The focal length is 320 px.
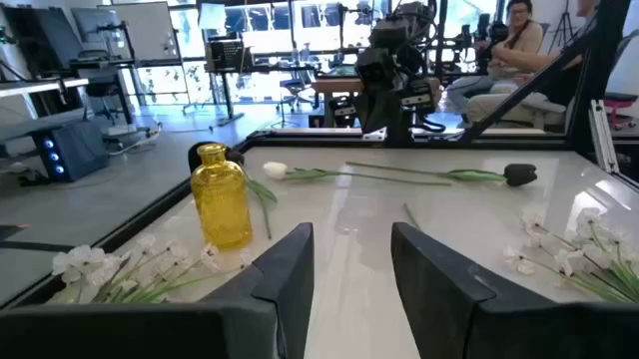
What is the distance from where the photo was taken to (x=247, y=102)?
442.8 cm

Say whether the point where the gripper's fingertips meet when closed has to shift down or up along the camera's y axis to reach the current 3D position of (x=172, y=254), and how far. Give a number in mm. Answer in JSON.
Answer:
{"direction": "down", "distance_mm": 59}

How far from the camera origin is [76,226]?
205.7 centimetres

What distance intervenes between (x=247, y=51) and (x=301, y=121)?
99.2 cm

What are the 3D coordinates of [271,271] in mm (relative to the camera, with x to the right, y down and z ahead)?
(-11, 20, 71)

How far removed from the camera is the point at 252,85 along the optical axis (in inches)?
171.28

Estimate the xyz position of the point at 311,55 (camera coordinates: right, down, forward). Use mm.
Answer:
(-140, -1552, 3928)

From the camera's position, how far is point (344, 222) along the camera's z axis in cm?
45.8

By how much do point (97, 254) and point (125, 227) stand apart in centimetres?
10.2

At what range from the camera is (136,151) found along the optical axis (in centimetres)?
347.3

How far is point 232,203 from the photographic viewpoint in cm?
38.9

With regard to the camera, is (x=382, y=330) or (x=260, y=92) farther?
(x=260, y=92)

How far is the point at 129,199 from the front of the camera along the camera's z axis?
2.37 metres

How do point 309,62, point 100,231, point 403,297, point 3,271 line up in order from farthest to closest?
point 309,62, point 100,231, point 3,271, point 403,297

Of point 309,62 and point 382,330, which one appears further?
point 309,62

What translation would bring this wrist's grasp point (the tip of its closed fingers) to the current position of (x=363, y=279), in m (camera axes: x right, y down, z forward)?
(0.035, 0.086, 0.240)

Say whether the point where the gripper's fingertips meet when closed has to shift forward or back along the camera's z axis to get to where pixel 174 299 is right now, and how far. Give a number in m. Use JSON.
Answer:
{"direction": "forward", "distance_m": 0.220}

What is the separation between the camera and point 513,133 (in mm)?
753

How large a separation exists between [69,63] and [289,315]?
4.05m

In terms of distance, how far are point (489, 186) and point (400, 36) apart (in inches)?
11.61

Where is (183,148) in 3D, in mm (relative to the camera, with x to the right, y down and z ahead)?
(-1498, -372, 3465)

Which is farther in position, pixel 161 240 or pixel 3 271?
pixel 3 271

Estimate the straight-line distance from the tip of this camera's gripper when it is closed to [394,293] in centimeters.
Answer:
24.5

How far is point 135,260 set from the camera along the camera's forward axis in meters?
0.35

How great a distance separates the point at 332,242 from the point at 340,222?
0.05 m

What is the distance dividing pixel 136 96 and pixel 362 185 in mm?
4645

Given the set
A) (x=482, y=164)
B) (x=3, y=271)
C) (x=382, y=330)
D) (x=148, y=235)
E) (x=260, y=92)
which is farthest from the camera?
(x=260, y=92)
